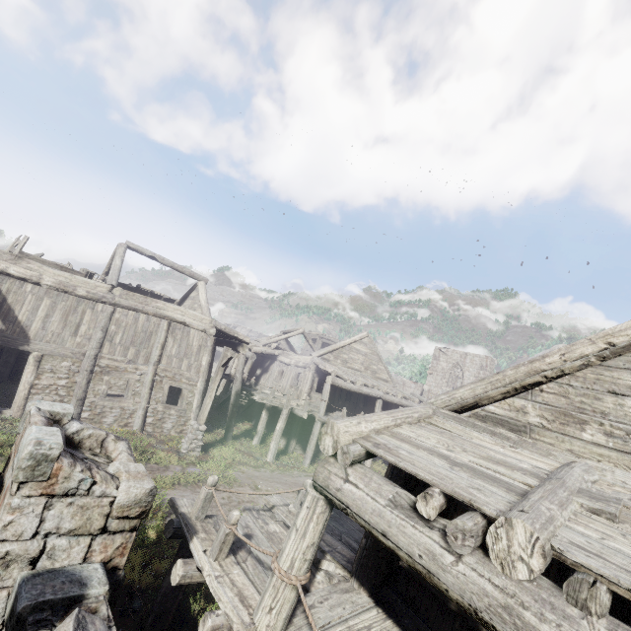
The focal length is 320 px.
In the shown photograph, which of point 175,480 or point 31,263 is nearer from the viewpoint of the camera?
point 175,480

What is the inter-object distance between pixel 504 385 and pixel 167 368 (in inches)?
562

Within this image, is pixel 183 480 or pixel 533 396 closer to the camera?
pixel 533 396

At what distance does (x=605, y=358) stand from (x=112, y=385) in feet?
82.7

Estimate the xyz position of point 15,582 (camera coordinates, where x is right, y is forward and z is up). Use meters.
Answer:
(-3.01, 3.16, -2.67)

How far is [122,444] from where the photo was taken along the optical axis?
4.67 metres

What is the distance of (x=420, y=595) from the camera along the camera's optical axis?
471cm

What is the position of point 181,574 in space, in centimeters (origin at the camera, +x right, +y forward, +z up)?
(-195, 460, -377)

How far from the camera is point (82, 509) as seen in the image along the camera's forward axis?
3457mm

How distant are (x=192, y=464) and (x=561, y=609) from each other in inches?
498

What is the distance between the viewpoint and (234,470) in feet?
42.8

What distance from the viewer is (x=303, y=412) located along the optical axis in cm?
1703

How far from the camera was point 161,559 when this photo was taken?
7176mm

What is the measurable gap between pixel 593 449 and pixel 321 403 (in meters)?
14.9

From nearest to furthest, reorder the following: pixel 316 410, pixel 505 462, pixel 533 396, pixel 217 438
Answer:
pixel 505 462
pixel 533 396
pixel 217 438
pixel 316 410

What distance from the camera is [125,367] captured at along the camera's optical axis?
1398 cm

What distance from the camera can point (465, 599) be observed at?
2.60 m

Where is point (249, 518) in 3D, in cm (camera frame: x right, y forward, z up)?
(-137, 661, -425)

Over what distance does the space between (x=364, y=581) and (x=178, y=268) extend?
18.8 metres

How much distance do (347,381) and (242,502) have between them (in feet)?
33.7

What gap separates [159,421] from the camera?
1474 cm

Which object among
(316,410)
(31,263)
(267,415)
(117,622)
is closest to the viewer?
(117,622)

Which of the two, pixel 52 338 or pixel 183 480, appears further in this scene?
pixel 52 338
